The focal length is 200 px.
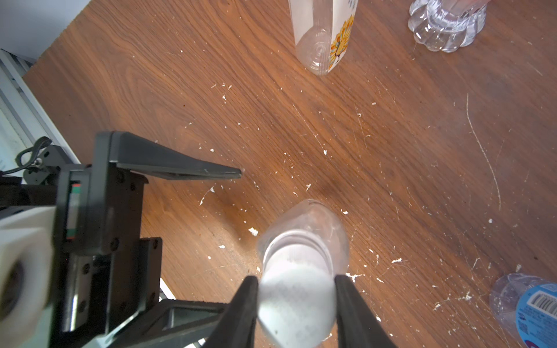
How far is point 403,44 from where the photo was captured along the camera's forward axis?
27.9 cm

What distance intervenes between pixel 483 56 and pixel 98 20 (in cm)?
59.1

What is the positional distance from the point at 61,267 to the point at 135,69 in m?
0.31

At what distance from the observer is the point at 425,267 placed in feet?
0.81

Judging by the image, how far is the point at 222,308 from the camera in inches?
5.83

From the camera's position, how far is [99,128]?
30.3cm

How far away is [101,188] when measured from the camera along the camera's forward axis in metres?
0.12

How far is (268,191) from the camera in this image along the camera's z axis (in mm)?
272

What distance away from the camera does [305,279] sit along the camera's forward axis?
0.09m

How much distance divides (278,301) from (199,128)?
267 mm

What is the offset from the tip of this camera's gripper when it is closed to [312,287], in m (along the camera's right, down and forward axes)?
(0.010, -0.004, -0.008)

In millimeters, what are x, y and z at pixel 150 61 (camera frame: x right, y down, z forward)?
(-217, -169, 306)

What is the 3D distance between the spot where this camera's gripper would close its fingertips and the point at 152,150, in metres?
0.12

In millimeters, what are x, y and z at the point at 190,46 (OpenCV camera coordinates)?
(-152, -188, 303)

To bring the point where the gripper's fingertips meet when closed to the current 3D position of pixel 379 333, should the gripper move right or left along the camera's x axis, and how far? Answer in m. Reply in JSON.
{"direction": "right", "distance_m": 0.028}

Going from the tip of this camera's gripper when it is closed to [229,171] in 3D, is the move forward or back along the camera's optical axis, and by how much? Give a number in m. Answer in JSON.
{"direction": "forward", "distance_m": 0.056}

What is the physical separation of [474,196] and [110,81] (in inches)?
21.72

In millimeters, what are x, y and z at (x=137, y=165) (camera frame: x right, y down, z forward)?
(-96, -6, 124)

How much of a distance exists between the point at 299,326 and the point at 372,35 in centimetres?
34.1

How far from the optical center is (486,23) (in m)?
0.27

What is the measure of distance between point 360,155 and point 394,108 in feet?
0.26

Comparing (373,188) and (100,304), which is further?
(373,188)

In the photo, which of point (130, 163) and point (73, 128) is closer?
point (130, 163)

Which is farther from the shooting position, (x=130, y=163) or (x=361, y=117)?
(x=361, y=117)

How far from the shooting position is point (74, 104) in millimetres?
310

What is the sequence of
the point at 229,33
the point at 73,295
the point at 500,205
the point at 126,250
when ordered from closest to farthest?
the point at 73,295 → the point at 126,250 → the point at 500,205 → the point at 229,33

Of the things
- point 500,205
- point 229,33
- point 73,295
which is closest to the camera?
point 73,295
